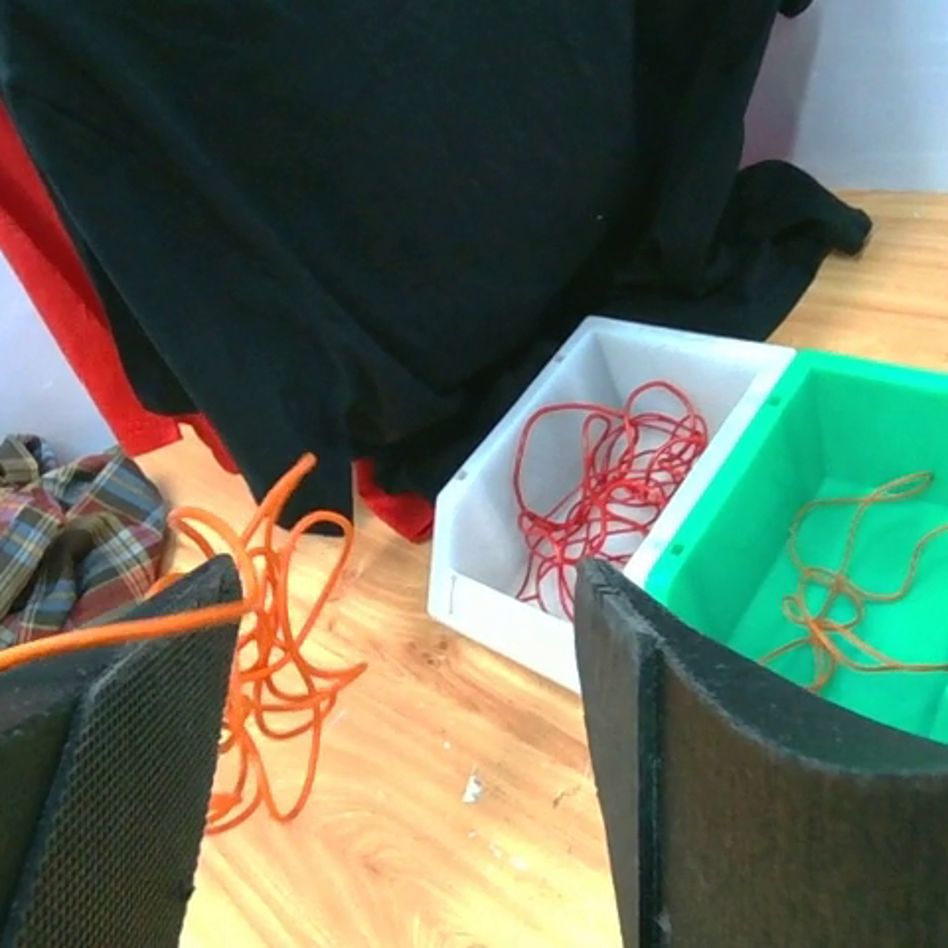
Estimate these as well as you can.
Pulling the green plastic bin @ (x=866, y=423) toward the side edge of the photo it's farthest from: right or left? left
To get the green plastic bin @ (x=866, y=423) out of the picture by the longest sideways route, do I slide it left or right? left
